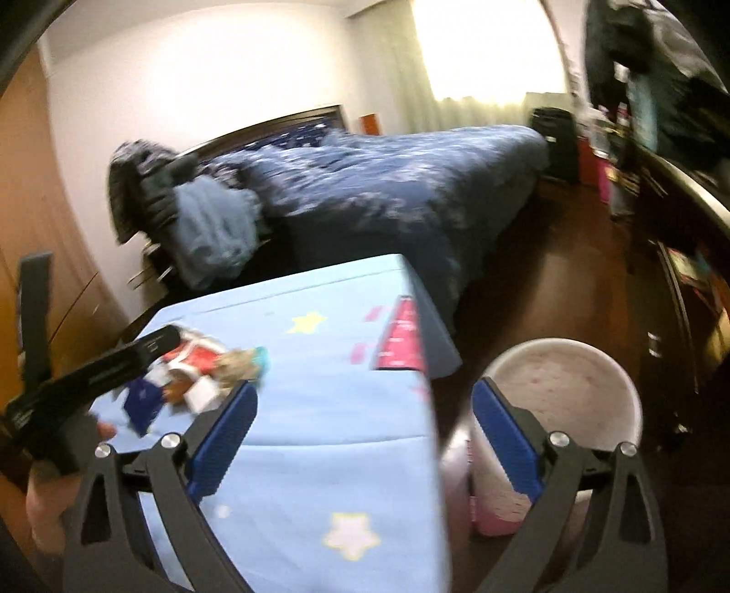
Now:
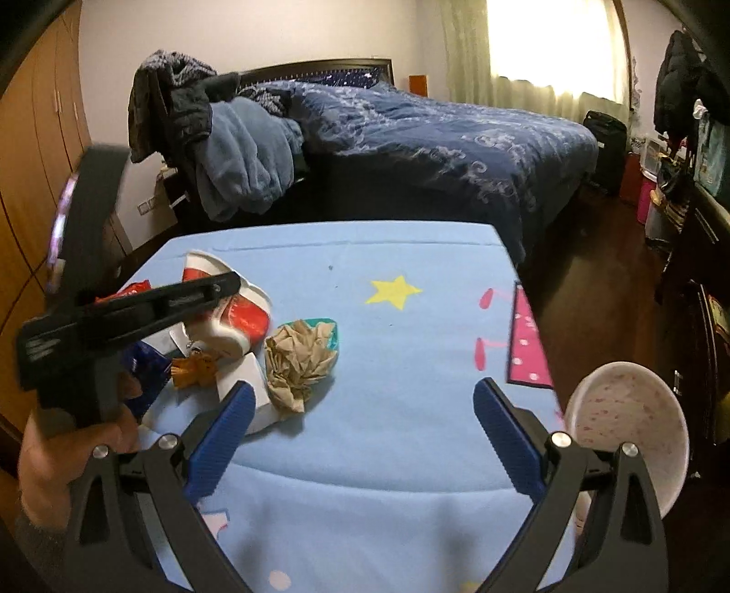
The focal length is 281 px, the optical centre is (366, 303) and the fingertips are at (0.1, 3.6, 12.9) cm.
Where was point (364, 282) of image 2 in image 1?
[288, 320]
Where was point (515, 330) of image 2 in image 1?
[387, 331]
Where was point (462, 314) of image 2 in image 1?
[353, 329]
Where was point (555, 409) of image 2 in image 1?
[412, 385]
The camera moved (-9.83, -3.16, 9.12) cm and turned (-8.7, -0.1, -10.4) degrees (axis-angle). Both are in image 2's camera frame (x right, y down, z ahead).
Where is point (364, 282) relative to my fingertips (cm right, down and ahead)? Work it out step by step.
In image 1: (288, 320)
Lens distortion: small
Without the rotation = (288, 320) rotated by (8.7, 0.1, 10.4) degrees = (290, 263)
Parallax in x = 290 − 364 = -74 px
Pixels from centre = 290 − 366 = -76 px
Depth = (focal length × move right − pixels from centre × move ahead) / parallax = (281 × (-9.83) − (-76) × 9.12) / (-74) = (-2762.23 − (-693.12)) / (-74) = -2069.11 / (-74) = 28.0 cm
Right of the camera = (x − centre x) × depth / focal length = (364 − 366) × 28.0 / 281 = -0.2 cm
Down from the camera = (y − centre y) × depth / focal length = (282 − 303) × 28.0 / 281 = -2.1 cm
From the fingertips = (right, down, depth) − fingertips = (-0.2, -2.1, 28.0) − (0.1, 3.6, 12.9) = (-0.3, -5.7, 15.1) cm
Between the fingers? no
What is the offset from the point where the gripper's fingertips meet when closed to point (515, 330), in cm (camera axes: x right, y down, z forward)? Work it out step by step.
In image 1: (387, 331)
Lens distortion: too large to triangulate
Estimated depth ≈ 20.7 cm
Right of the camera ≈ 12.3 cm
Down from the camera ≈ 2.2 cm
From the fingertips = (right, down, depth) − fingertips = (12.3, 2.2, 20.7) − (0.1, 3.6, 12.9) = (12.2, -1.4, 7.8) cm
Between the fingers? no
